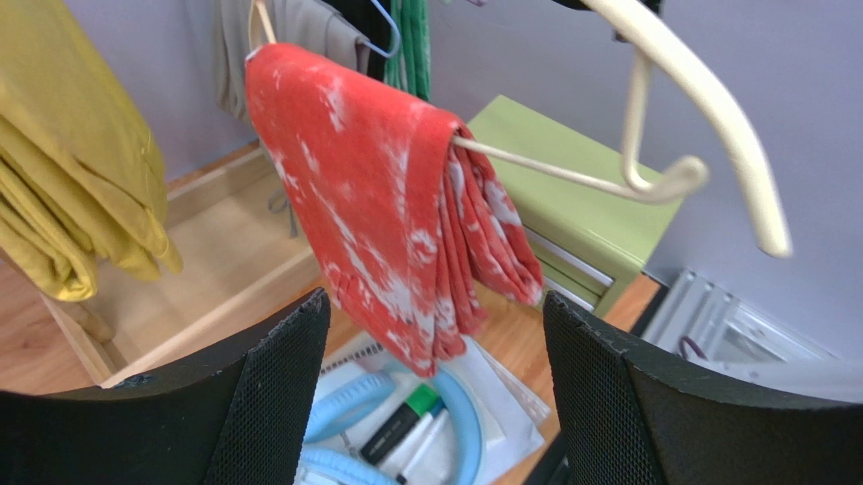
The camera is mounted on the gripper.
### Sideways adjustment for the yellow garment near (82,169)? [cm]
left 27.8 cm

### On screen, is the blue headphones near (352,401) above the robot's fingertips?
no

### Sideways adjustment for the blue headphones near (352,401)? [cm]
left 8.6 cm

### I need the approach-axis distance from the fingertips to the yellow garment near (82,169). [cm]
~17.9 cm

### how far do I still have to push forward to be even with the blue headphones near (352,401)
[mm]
~80 mm

